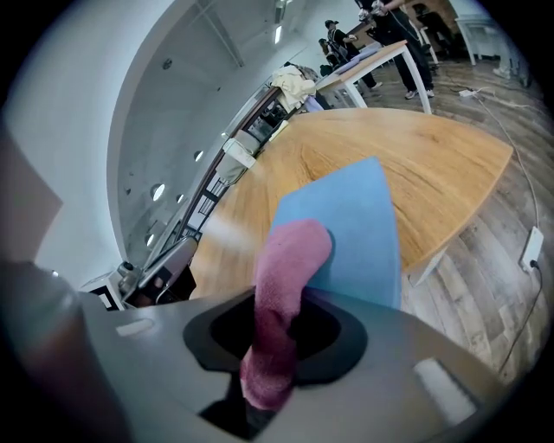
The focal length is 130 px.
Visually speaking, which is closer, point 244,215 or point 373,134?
point 373,134

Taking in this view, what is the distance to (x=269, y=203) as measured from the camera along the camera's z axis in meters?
0.27

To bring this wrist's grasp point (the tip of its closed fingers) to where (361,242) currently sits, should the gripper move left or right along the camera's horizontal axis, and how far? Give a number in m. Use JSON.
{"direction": "right", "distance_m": 0.072}

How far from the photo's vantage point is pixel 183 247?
0.16 metres

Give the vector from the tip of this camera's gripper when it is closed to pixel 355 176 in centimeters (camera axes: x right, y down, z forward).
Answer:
(8.9, -10.0, 1.3)

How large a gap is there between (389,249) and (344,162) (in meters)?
0.13

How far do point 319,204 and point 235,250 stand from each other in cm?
21.8

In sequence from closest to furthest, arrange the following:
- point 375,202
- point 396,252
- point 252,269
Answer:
point 396,252 → point 375,202 → point 252,269

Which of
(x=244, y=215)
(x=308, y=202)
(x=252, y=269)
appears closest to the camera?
(x=308, y=202)

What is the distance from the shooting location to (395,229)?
0.07 metres

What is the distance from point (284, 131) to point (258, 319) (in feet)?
2.44

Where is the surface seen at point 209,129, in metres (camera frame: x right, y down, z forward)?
(-2.667, -3.706, 4.208)

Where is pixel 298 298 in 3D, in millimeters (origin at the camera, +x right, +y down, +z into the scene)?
(15, 53, 83)

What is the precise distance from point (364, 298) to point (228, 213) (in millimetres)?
550

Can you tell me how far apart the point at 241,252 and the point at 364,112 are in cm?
36.5

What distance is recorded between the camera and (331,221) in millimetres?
119

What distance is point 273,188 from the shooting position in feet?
0.97

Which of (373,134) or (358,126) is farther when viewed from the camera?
(358,126)

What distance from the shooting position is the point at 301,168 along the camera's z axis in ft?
0.79

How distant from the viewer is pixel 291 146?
1.207 ft

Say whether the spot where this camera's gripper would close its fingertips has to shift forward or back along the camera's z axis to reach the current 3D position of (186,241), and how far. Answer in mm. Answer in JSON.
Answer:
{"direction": "forward", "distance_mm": 64}

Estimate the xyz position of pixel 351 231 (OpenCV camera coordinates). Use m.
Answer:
(0.063, 0.008, 0.099)

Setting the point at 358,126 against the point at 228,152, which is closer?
the point at 358,126

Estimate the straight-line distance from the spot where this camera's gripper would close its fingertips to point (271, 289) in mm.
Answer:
27

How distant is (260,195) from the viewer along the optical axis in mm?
344

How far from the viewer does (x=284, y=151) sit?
393 mm

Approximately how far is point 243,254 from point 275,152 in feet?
1.33
